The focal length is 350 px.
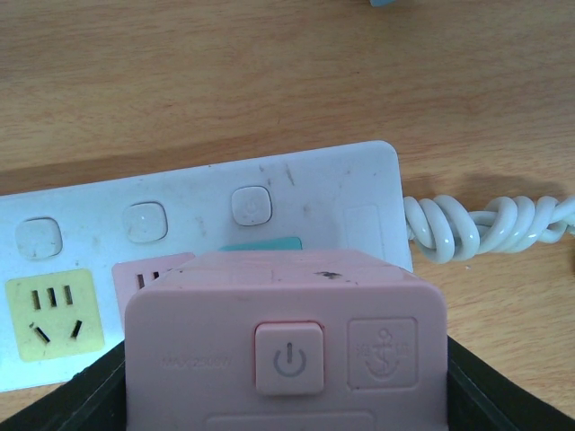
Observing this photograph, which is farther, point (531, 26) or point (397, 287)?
point (531, 26)

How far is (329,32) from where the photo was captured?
0.165m

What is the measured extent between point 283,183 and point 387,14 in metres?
0.100

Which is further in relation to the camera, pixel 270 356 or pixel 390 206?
pixel 390 206

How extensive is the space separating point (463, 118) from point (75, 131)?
0.604 feet

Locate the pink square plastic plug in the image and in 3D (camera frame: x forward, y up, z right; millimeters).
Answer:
(287,296), at (66, -16, 1)

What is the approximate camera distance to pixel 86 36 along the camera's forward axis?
0.161 meters

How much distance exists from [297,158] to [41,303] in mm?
116

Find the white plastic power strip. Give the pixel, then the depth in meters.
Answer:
(296, 194), 0.139 meters

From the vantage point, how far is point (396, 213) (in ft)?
0.463

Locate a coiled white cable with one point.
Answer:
(476, 224)

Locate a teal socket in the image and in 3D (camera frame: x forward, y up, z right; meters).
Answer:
(261, 244), at (0.139, -0.012, -0.009)

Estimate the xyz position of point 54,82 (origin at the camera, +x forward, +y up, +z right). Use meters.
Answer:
(0.162, 0.061, -0.107)

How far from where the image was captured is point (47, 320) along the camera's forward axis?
13.8 cm

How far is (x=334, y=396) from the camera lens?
6.7 cm

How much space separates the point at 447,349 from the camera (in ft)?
0.249

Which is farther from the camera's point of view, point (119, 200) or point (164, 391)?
point (119, 200)

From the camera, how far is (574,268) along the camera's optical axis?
6.97 inches

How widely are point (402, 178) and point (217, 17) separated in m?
0.115

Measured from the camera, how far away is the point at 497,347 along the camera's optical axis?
0.178m

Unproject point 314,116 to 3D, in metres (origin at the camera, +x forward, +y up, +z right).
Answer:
(0.167, 0.046, 0.014)
